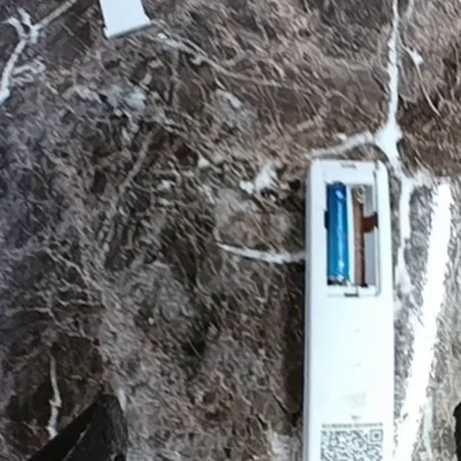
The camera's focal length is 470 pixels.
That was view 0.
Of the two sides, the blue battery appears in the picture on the right.
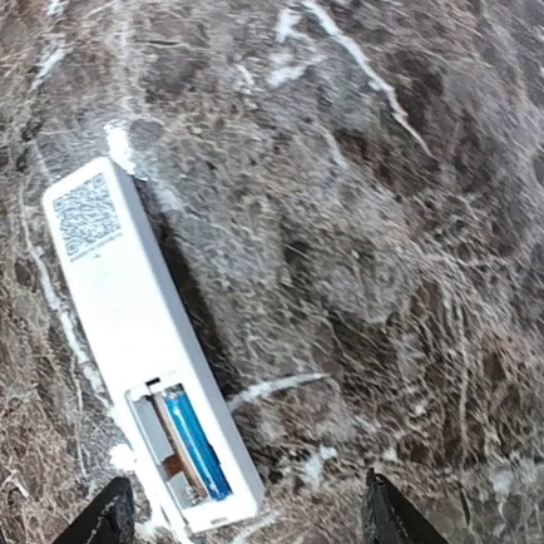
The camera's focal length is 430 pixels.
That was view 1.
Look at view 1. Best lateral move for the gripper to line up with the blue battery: left.
